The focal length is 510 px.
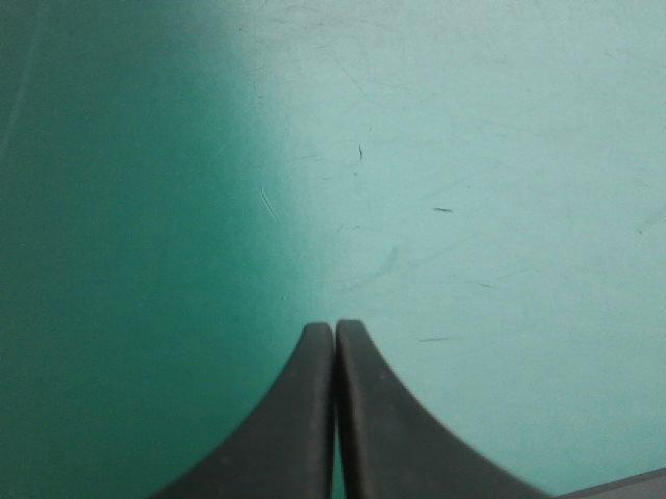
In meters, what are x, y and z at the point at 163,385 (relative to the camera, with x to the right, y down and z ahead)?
(-0.072, 0.071, 0.227)

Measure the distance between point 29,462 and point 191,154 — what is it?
155mm

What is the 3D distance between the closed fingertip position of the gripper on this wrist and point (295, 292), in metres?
0.126

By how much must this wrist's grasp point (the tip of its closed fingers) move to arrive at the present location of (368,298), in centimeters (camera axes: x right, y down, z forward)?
(1.7, 0.4, 12.5)

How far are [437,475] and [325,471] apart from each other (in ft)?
0.046

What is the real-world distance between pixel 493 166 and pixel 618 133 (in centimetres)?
7.1

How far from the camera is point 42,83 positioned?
283 millimetres

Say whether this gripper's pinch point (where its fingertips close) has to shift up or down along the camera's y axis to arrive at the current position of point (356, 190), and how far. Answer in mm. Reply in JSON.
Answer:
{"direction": "up", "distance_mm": 49}

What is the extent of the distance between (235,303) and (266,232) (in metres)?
0.038

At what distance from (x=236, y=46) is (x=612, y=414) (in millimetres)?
267

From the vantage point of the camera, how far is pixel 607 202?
0.867 feet

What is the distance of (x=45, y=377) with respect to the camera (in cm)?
22.7

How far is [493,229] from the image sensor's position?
25.9cm

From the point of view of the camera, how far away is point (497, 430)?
0.745ft

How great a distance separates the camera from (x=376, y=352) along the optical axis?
0.328 feet

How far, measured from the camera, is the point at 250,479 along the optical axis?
6.2 cm

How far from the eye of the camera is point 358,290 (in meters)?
0.246

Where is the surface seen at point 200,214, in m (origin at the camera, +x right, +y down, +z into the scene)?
(-0.064, -0.005, 0.257)

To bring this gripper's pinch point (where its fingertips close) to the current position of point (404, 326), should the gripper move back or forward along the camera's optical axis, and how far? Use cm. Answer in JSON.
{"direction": "forward", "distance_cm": 12.1}

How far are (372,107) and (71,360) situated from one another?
0.193 metres

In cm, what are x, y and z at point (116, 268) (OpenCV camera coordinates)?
(-10.1, 2.1, 24.6)

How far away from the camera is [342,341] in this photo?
0.103m
